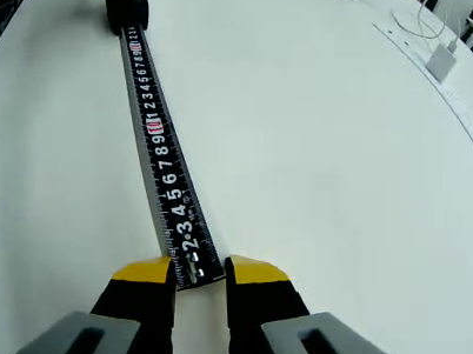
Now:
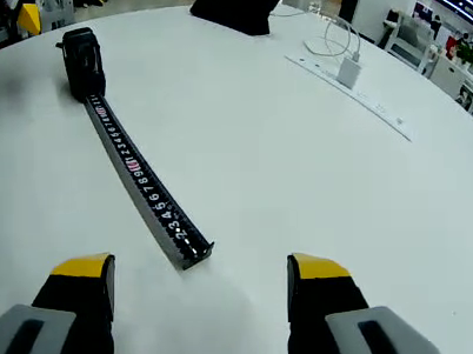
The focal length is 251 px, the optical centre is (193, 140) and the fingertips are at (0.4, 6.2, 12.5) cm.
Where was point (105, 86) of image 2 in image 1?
[148, 18]
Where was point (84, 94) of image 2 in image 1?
[120, 25]
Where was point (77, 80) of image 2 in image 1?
[114, 9]
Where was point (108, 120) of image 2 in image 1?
[141, 60]
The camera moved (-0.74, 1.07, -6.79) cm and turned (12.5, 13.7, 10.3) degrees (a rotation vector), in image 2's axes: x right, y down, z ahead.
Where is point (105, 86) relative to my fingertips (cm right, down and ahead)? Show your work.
Match in image 1: (148, 18)
Lens distortion: noticeable, but triangulation still works here
Without the rotation = (148, 18) rotated by (-12.5, -13.7, -10.3) degrees = (71, 88)
Parallax in x = 71 - 105 = -34 px
Pixels from centre = 71 - 193 = -122 px
Depth = (focal length * move right - pixels from centre * move ahead) / parallax = (251 * (-0.74) - (-122) * (-6.79)) / (-34) = (-185.74 - 828.38) / (-34) = -1014.12 / (-34) = 29.8 cm
Right of the camera ≈ -11.1 cm
Down from the camera ≈ -6.9 cm
From the fingertips = (right, down, depth) - fingertips = (-11.1, -6.9, 29.8) - (0.4, 6.2, 12.5) = (-11.5, -13.1, 17.3) cm
Between the fingers? no
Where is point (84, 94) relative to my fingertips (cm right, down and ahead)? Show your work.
Match in image 1: (120, 25)
Lens distortion: noticeable, but triangulation still works here
Without the rotation = (120, 25) rotated by (-12.5, -13.7, -10.3) degrees = (41, 98)
Parallax in x = 41 - 84 = -43 px
Pixels from centre = 41 - 193 = -152 px
Depth = (focal length * move right - pixels from centre * move ahead) / parallax = (251 * (-0.74) - (-152) * (-6.79)) / (-43) = (-185.74 - 1032.08) / (-43) = -1217.82 / (-43) = 28.3 cm
Right of the camera ≈ -13.5 cm
Down from the camera ≈ -5.7 cm
From the fingertips = (right, down, depth) - fingertips = (-13.5, -5.7, 28.3) - (0.4, 6.2, 12.5) = (-13.9, -11.9, 15.8) cm
Between the fingers? no
